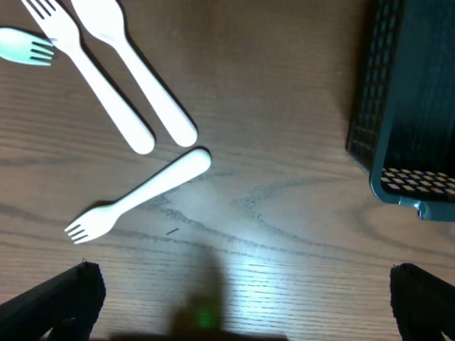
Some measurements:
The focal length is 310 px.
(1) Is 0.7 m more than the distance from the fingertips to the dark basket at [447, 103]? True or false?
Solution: True
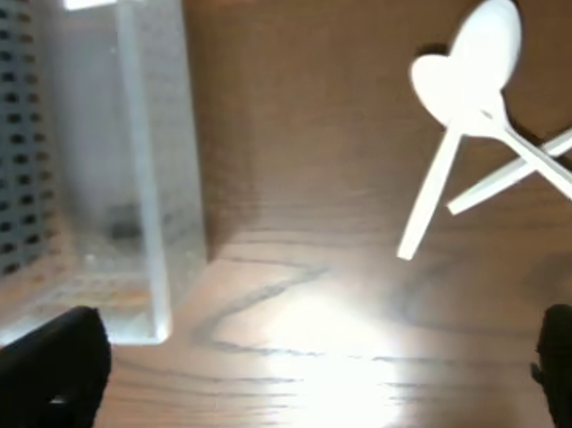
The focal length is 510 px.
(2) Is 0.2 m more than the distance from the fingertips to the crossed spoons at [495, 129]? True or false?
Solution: False
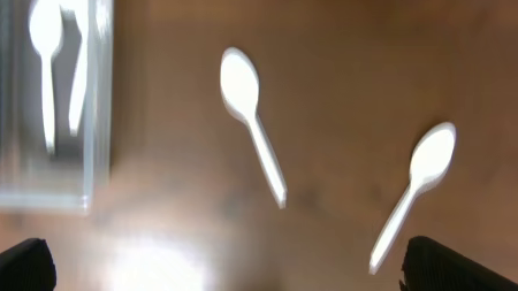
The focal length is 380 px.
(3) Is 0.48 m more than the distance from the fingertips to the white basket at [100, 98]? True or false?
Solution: True
